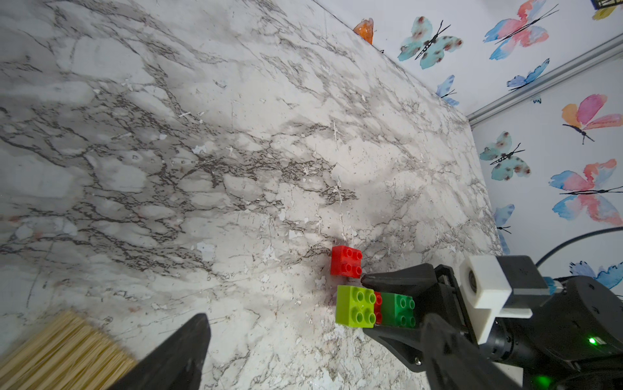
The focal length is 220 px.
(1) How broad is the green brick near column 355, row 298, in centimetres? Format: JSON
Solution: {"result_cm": 3.3}
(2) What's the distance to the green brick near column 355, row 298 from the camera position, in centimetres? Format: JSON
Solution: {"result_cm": 18.5}
